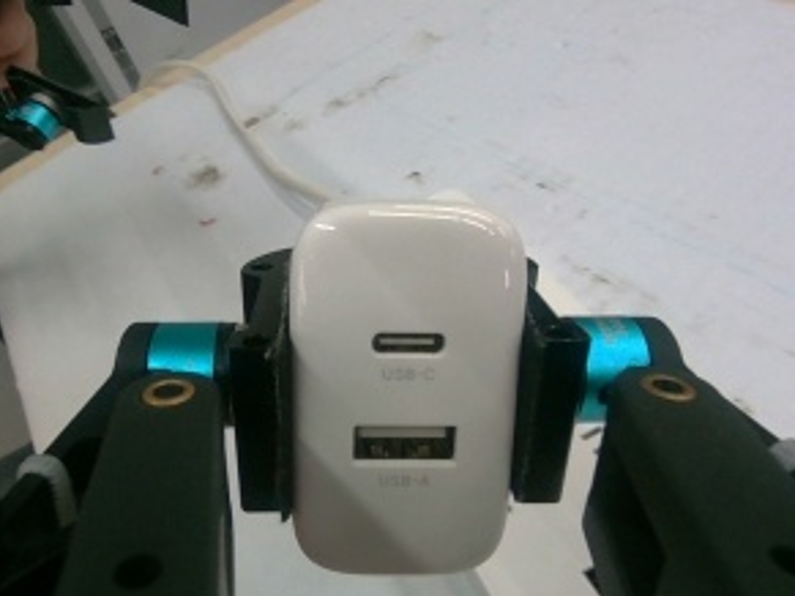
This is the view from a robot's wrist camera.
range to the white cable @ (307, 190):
37 cm
